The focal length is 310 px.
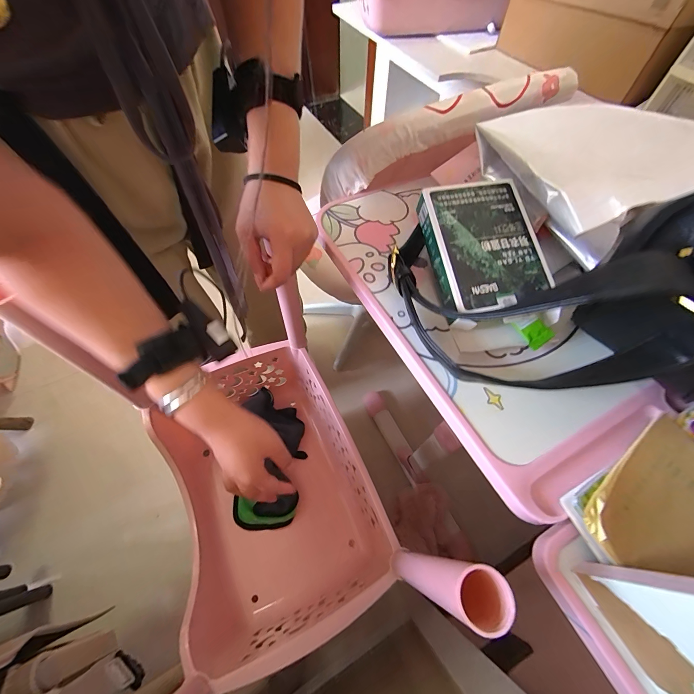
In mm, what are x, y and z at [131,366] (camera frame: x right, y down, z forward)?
(-191, 18, 279)

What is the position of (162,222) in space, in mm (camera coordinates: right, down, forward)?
(-240, -162, 408)

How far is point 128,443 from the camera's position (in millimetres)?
1210

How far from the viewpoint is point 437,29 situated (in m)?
0.687

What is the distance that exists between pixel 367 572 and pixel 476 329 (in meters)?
0.417

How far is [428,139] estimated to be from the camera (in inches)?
15.07

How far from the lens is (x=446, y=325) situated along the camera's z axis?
1.052ft

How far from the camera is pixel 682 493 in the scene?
0.236 meters

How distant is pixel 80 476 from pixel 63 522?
0.498 feet

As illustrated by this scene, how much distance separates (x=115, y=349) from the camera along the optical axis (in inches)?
10.64

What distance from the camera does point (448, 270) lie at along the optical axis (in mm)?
304

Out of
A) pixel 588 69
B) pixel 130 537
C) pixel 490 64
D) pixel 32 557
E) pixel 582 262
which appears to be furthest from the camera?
pixel 130 537

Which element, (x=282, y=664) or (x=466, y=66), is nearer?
(x=282, y=664)

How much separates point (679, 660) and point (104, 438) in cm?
147.0

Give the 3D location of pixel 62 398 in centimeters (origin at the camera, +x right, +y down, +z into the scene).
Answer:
(-102.6, 18.8, 113.2)

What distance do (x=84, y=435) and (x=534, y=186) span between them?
1451mm

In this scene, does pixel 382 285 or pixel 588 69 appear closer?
pixel 382 285

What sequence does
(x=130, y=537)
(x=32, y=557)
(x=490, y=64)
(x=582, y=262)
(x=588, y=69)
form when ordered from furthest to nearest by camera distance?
(x=130, y=537) → (x=32, y=557) → (x=490, y=64) → (x=588, y=69) → (x=582, y=262)

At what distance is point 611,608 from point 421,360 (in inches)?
8.28

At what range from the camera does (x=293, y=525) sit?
1.735 feet

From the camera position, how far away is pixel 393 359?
3.648ft

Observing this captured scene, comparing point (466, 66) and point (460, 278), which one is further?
point (466, 66)

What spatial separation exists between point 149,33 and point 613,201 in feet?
1.149
